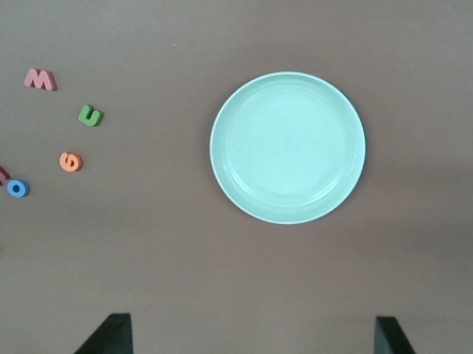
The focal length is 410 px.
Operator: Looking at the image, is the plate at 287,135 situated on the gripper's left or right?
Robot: Right
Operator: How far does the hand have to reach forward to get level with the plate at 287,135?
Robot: 15.4 inches
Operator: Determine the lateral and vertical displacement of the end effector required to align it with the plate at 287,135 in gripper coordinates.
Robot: Right by 0.7 inches, then up by 2.6 inches
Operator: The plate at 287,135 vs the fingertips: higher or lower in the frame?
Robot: Higher
